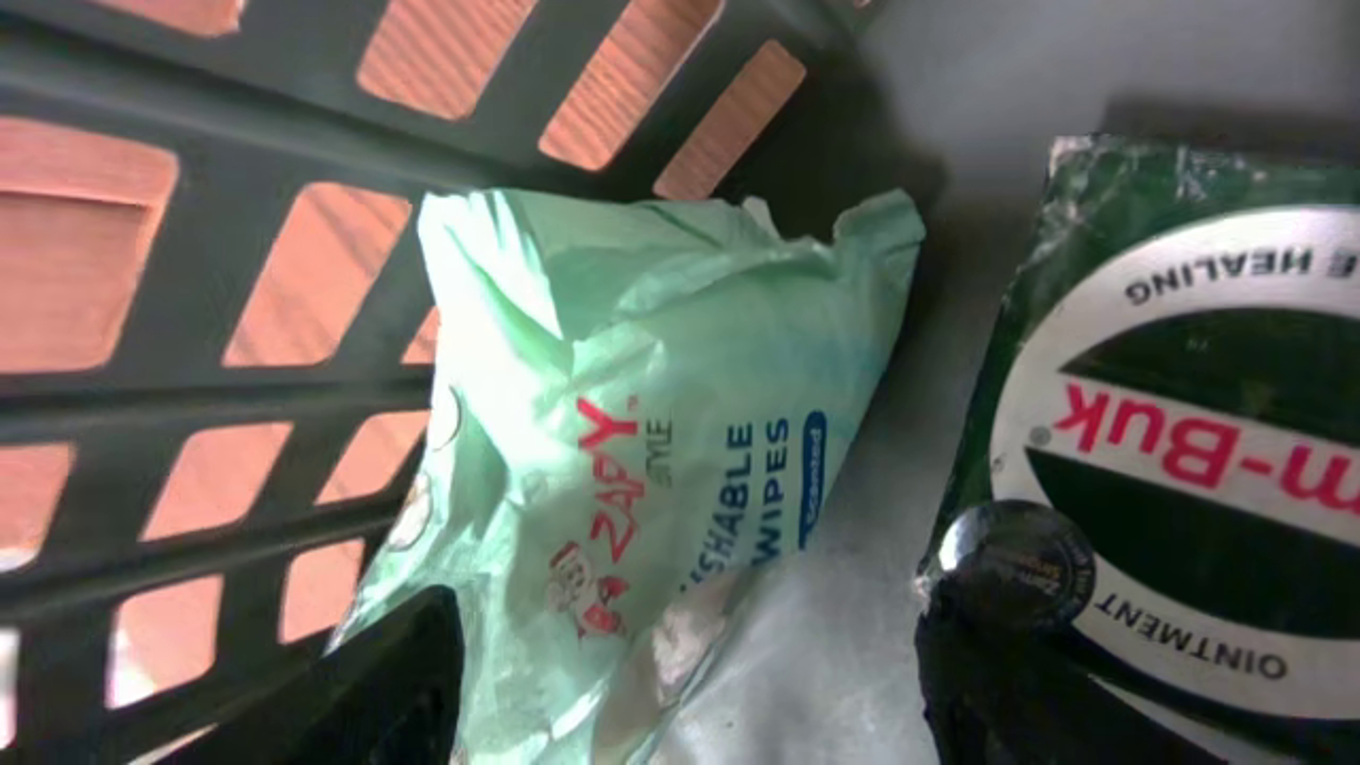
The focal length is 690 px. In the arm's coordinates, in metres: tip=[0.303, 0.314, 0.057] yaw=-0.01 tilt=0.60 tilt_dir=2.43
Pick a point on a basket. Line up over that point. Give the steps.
Basket: pixel (192, 383)
Spot straight below the gripper: (678, 628)
Gap right in the picture ≈ -0.040 m
Gap up in the picture ≈ 0.035 m
Picture right, in the arm's axes = (cos(yaw), sin(yaw)) = (cos(-0.01), sin(-0.01)) = (1.000, -0.010)
Picture up, in the arm's axes = (-sin(yaw), cos(yaw)) = (0.010, 1.000)
Move = gap right × picture right + gap up × picture up = -0.040 × (1.000, -0.010) + 0.035 × (0.010, 1.000) = (-0.040, 0.035) m
Target = tip + move = (0.303, 0.314) + (-0.040, 0.035) = (0.263, 0.349) m
Distance to move = √((-0.040)² + 0.035²) = 0.053 m
Already lined up (within 0.02 m)? 0.053 ≥ 0.02, so no
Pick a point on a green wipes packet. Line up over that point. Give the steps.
Green wipes packet: pixel (636, 468)
Spot straight below the gripper: (678, 628)
Gap right in the picture ≈ 0.001 m
Gap up in the picture ≈ 0.025 m
Picture right, in the arm's axes = (cos(yaw), sin(yaw)) = (cos(-0.01), sin(-0.01)) = (1.000, -0.010)
Picture up, in the arm's axes = (-sin(yaw), cos(yaw)) = (0.010, 1.000)
Move = gap right × picture right + gap up × picture up = 0.001 × (1.000, -0.010) + 0.025 × (0.010, 1.000) = (0.001, 0.025) m
Target = tip + move = (0.303, 0.314) + (0.001, 0.025) = (0.304, 0.339) m
Distance to move = √(0.001² + 0.025²) = 0.025 m
Already lined up (within 0.02 m)? 0.025 ≥ 0.02, so no
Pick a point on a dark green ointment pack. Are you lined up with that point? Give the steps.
Dark green ointment pack: pixel (1191, 468)
Spot straight below the gripper: (678, 628)
Gap right in the picture ≈ 0.059 m
Gap up in the picture ≈ 0.027 m
Picture right, in the arm's axes = (cos(yaw), sin(yaw)) = (cos(-0.01), sin(-0.01)) = (1.000, -0.010)
Picture up, in the arm's axes = (-sin(yaw), cos(yaw)) = (0.010, 1.000)
Move = gap right × picture right + gap up × picture up = 0.059 × (1.000, -0.010) + 0.027 × (0.010, 1.000) = (0.059, 0.026) m
Target = tip + move = (0.303, 0.314) + (0.059, 0.026) = (0.362, 0.340) m
Distance to move = √(0.059² + 0.026²) = 0.064 m
Lined up (within 0.02 m)? 0.064 ≥ 0.02, so no
